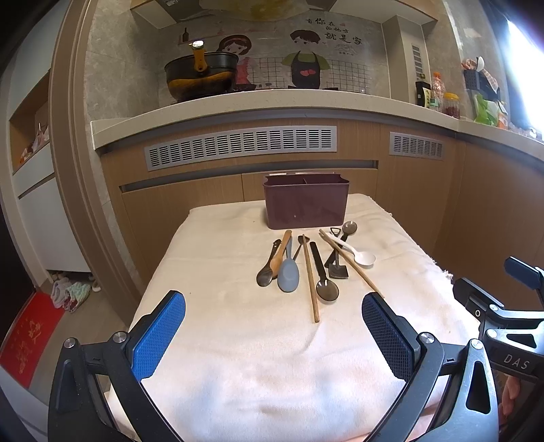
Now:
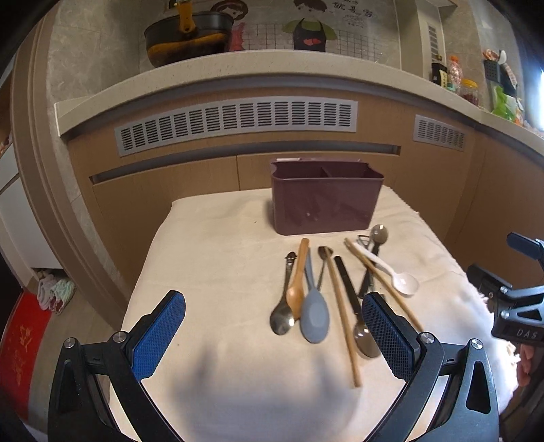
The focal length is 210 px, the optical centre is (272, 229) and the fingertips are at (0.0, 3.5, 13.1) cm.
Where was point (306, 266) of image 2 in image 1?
[287, 246]
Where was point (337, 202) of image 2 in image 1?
[319, 207]
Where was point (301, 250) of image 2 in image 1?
[285, 237]
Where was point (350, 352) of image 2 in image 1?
[312, 298]
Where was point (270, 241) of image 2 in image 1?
[264, 233]
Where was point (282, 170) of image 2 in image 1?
[271, 181]
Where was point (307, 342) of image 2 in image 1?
[281, 292]
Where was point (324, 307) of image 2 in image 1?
[295, 268]
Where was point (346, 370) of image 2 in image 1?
[308, 311]
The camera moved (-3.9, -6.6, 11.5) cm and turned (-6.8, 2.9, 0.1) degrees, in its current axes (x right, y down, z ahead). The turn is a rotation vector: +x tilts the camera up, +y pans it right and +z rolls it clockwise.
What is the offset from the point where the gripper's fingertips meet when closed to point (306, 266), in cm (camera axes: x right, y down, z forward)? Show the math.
In image 1: (287, 246)
Lens distortion: small
With the camera's turn undone = (287, 246) rotated by (6.8, -2.9, -0.1) degrees = (276, 221)
Parallax in y = 221 − 266 = -45 px
Pixels from centre = 221 − 229 = -8 px
Depth = (focal length × move down − pixels from centre × move ahead) / parallax = (210 × (-6.6) − (-8) × 11.5) / (-45) = (-1386 − (-92)) / (-45) = -1294 / (-45) = 28.8 cm
Right of the camera = (x − centre x) × depth / focal length = (306 − 272) × 28.8 / 210 = 4.7 cm
Down from the camera = (y − centre y) × depth / focal length = (266 − 229) × 28.8 / 210 = 5.1 cm
From the fingertips = (right, down, depth) − fingertips = (4.7, 5.1, 28.8) − (0.0, 3.5, 13.1) = (4.7, 1.6, 15.7) cm
Between the fingers? no
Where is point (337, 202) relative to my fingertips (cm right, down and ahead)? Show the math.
In image 1: (319, 207)
Lens distortion: too large to triangulate
Estimated depth ≈ 32.0 cm
Right of the camera ≈ 10.3 cm
Down from the camera ≈ -4.4 cm
From the fingertips = (right, down, depth) − fingertips = (10.3, -4.4, 32.0) − (0.0, 3.5, 13.1) = (10.3, -7.9, 18.9) cm
Between the fingers? no
